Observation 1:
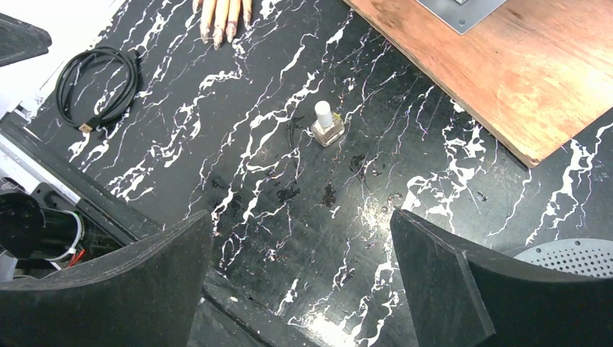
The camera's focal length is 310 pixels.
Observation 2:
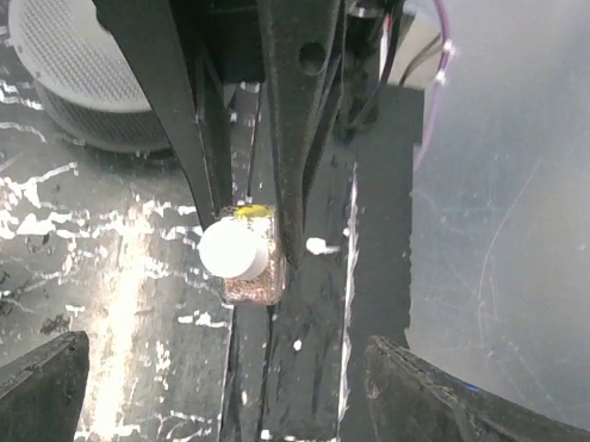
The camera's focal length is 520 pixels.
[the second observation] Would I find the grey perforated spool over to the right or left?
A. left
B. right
A.
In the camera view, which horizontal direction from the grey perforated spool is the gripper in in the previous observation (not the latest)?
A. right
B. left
B.
